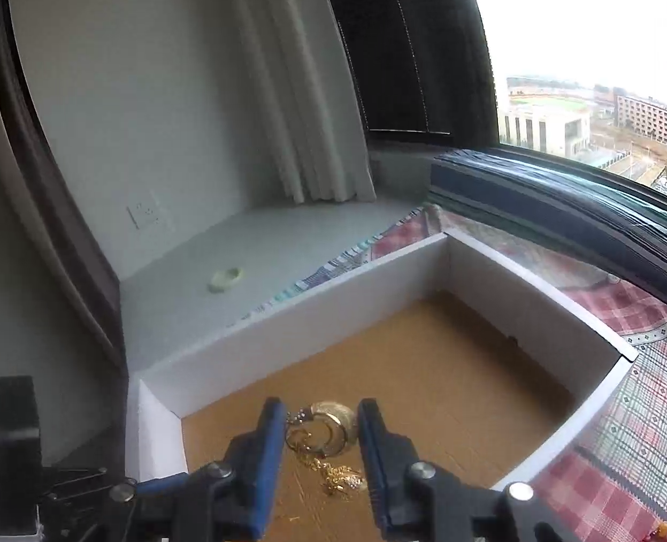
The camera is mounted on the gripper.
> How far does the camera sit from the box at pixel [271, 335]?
~391 mm
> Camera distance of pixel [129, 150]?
~777 mm
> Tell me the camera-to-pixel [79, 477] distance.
~152 mm
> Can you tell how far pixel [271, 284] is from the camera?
~623 mm
